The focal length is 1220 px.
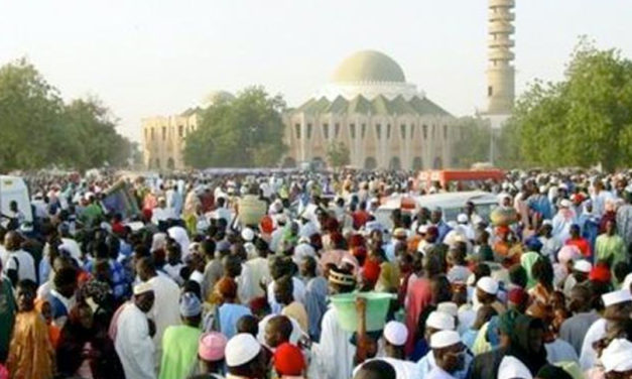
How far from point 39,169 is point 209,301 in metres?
46.2

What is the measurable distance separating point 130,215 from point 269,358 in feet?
46.1

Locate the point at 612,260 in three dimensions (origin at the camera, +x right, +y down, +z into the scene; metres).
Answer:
(2.81, 0.67, 11.58)

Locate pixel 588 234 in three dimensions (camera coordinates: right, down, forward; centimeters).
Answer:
(325, 54, 1457)

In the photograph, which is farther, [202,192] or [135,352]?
[202,192]

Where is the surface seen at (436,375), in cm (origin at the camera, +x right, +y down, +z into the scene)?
(59, 90, 592)

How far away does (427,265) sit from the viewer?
919cm

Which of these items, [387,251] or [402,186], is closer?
[387,251]

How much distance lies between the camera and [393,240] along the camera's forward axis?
1288 cm

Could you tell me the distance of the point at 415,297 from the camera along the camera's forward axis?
893 centimetres

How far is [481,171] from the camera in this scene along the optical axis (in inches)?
1423

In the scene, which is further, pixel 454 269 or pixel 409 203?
pixel 409 203

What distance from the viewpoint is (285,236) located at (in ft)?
45.9

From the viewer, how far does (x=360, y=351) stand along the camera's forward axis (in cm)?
665

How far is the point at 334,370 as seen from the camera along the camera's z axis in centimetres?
738

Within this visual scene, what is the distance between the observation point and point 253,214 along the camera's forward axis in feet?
53.3

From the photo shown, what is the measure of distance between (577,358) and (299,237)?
701 cm

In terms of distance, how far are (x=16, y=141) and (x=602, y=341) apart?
4264 centimetres

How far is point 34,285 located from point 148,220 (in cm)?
870

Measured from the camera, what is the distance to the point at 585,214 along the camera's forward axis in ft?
53.0

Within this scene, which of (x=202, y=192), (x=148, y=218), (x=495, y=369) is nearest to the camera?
(x=495, y=369)

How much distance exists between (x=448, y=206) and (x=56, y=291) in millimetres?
10794

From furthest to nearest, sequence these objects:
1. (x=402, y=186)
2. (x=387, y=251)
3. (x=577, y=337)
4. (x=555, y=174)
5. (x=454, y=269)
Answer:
(x=555, y=174) > (x=402, y=186) > (x=387, y=251) > (x=454, y=269) > (x=577, y=337)
